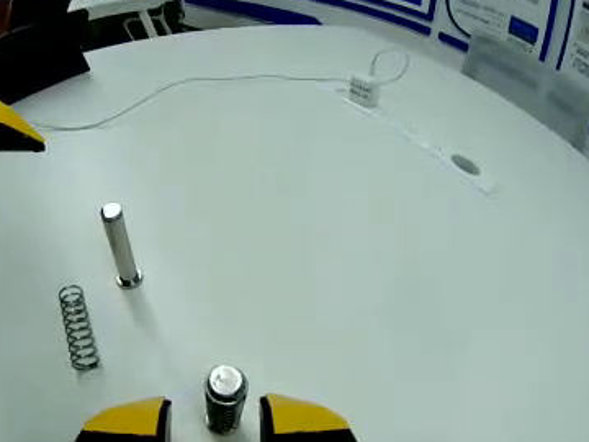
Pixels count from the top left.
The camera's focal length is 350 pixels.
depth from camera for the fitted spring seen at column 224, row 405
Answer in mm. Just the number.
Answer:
107
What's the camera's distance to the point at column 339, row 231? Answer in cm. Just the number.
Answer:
25.9
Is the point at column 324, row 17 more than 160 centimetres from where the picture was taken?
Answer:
yep
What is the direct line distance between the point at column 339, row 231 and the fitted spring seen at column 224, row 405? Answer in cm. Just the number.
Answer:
17.2
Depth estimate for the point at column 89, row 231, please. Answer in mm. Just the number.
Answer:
217
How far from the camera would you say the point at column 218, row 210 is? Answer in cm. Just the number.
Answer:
25.6
